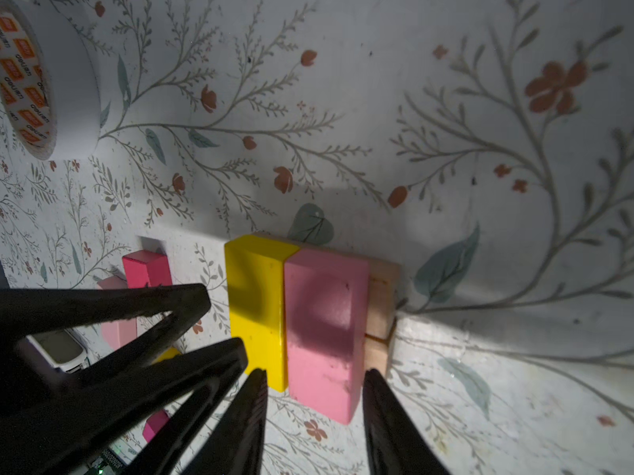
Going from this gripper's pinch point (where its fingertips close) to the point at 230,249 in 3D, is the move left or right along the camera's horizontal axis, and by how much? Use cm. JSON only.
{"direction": "left", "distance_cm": 3.5}

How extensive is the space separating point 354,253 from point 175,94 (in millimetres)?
125

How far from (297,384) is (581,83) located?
13.0 cm

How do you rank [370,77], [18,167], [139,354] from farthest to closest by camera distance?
[18,167], [139,354], [370,77]

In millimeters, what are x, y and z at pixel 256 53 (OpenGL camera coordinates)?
(-26, 74, -113)

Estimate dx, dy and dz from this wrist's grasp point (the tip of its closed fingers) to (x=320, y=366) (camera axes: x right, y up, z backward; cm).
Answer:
(0.3, 0.2, -0.7)

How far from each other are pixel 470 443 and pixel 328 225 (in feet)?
0.345

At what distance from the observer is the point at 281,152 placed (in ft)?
0.394

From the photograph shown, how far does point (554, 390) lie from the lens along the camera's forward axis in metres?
0.094

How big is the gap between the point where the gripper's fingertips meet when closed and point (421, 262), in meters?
0.058

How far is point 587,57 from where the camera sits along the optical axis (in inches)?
2.70

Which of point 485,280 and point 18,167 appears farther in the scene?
point 18,167

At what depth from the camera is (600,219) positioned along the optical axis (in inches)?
2.99

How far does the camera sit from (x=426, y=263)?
0.103m

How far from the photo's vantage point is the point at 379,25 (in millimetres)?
89

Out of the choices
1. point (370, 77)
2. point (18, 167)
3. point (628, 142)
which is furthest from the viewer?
point (18, 167)

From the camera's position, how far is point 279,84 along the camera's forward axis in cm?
11.2

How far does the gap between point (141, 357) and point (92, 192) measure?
0.547 ft

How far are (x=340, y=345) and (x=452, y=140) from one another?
7.6cm

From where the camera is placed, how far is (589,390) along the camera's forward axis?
0.089 metres

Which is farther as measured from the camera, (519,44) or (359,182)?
(359,182)

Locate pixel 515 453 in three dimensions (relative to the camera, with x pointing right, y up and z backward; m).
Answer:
(0.078, -0.079, -0.106)

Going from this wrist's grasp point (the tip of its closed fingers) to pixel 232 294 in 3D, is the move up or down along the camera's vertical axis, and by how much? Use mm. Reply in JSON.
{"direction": "up", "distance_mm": 25}

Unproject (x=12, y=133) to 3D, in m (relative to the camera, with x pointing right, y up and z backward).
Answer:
(-0.306, 0.098, -0.263)

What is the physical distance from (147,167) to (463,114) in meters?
0.179

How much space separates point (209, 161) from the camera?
0.470 ft

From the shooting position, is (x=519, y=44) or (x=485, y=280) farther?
(x=485, y=280)
